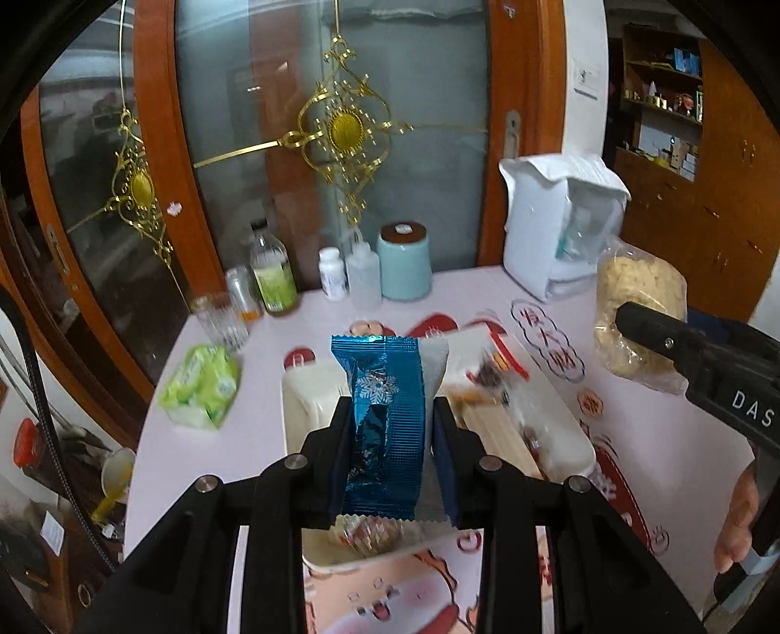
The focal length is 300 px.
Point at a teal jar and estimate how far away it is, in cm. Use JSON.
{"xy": [404, 260], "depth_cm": 52.8}
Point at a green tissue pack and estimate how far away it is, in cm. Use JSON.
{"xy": [202, 385], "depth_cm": 39.6}
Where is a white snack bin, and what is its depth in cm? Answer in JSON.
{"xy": [312, 405], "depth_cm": 40.0}
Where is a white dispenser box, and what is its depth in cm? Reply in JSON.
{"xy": [560, 226], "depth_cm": 44.1}
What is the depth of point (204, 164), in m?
0.42
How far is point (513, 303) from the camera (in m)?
0.58
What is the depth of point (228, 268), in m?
0.57
